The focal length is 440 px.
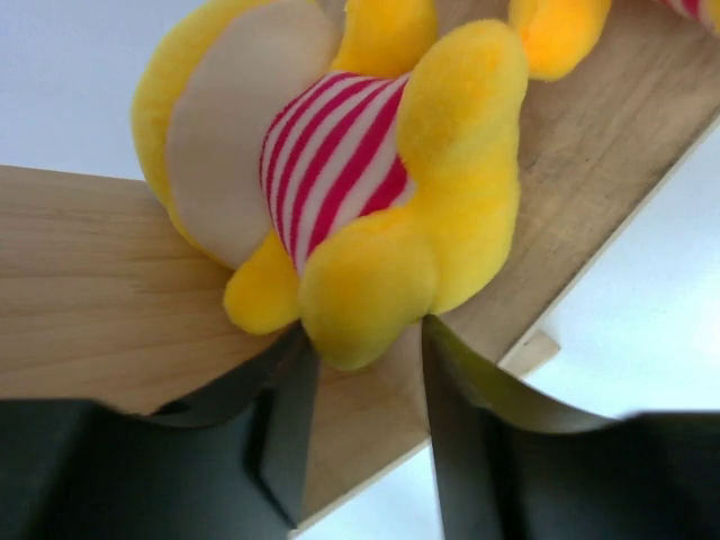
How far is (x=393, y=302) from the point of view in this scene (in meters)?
0.12

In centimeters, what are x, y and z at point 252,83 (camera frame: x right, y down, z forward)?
(-4.1, -6.7, 15.7)

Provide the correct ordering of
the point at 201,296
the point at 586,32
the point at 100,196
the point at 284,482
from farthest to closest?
the point at 100,196 > the point at 201,296 > the point at 586,32 > the point at 284,482

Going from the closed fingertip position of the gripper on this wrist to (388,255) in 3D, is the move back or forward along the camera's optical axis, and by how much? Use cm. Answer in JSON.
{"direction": "back", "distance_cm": 3.1}

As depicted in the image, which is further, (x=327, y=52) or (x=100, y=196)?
(x=100, y=196)

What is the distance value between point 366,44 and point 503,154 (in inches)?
2.58

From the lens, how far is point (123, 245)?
0.607 feet

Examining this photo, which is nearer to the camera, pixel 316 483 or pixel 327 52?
pixel 316 483

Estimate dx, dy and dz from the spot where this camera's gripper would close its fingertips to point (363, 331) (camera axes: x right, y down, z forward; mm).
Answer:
(-1, -3, -29)

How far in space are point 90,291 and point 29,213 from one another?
0.176 feet

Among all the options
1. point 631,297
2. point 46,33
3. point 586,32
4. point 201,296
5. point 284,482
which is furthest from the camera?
point 46,33

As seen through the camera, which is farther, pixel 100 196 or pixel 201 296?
pixel 100 196

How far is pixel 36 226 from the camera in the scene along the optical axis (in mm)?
171

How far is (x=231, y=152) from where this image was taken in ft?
0.54

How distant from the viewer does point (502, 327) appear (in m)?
0.17

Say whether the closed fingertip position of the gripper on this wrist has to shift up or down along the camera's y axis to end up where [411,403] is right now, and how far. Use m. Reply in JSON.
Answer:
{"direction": "down", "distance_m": 0.037}

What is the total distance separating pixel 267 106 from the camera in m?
0.16

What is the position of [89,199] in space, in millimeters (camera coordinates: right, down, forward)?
(-128, -33, 202)

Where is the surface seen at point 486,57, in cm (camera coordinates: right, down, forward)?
(2.9, -5.1, 10.5)

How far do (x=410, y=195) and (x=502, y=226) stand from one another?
31 mm

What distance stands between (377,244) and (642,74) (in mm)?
105

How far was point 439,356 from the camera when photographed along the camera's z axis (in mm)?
107

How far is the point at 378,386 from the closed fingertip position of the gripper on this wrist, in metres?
0.05

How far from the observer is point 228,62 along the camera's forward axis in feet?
0.51

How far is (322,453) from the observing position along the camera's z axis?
143mm

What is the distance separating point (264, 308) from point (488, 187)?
0.09m

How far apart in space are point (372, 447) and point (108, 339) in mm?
96
